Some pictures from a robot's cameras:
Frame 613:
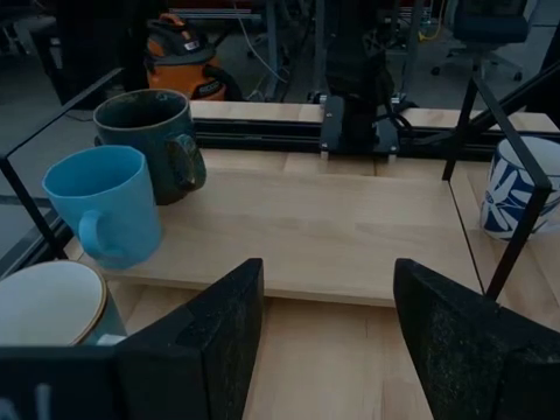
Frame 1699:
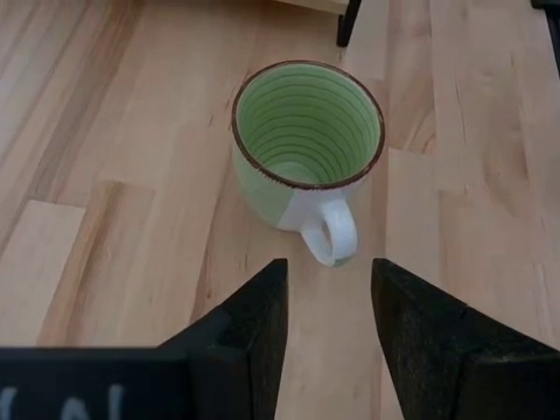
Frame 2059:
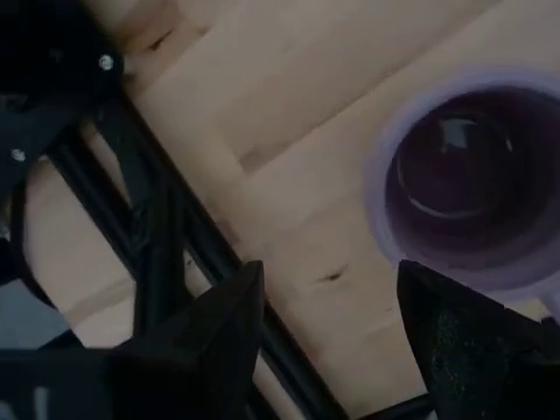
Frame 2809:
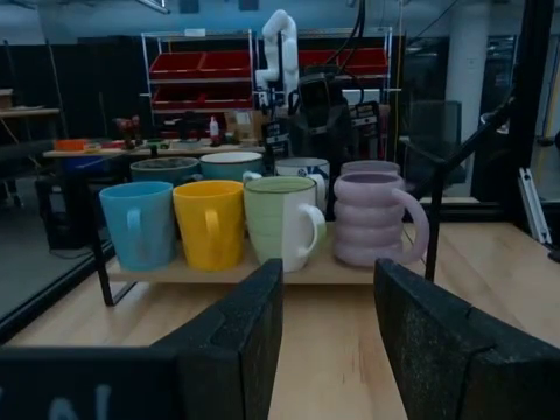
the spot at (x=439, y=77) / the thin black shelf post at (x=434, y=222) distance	3.87 metres
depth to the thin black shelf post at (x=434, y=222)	0.42 metres
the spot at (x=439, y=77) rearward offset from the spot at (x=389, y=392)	3.42 metres
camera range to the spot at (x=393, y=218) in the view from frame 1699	0.31 metres
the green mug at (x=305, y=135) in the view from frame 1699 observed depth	0.27 metres
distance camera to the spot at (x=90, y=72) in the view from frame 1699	0.34 metres
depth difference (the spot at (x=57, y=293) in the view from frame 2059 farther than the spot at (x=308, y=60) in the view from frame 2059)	0.12 metres
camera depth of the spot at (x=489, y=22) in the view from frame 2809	3.58 metres
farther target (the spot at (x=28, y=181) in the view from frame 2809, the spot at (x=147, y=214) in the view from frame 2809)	The spot at (x=28, y=181) in the view from frame 2809
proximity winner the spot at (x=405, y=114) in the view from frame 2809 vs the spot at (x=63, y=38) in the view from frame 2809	The spot at (x=405, y=114) in the view from frame 2809
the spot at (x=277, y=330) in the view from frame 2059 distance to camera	0.29 metres
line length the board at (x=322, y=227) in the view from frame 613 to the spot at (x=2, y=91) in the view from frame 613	3.77 metres
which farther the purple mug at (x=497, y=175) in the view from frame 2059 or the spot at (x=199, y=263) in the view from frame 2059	The spot at (x=199, y=263) in the view from frame 2059
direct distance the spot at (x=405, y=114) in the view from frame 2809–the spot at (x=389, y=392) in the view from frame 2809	3.36 metres
